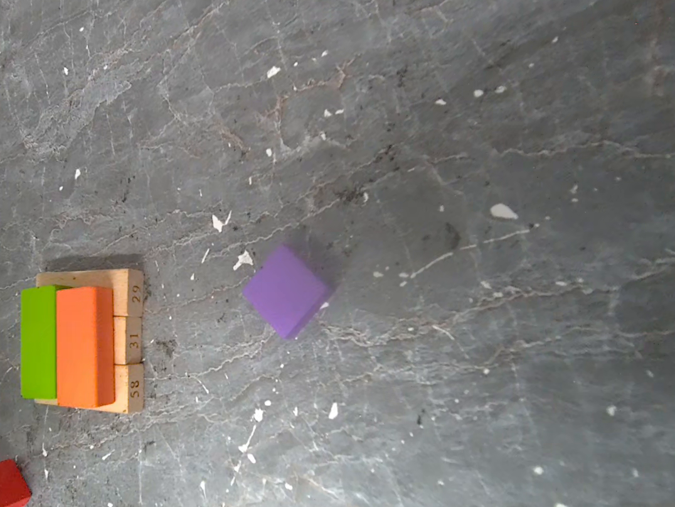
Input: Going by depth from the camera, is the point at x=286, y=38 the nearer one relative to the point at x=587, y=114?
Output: no
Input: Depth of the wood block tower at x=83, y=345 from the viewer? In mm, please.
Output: ~191mm
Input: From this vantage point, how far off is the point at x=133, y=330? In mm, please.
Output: ~211mm
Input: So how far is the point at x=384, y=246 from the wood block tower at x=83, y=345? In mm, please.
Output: ~157mm
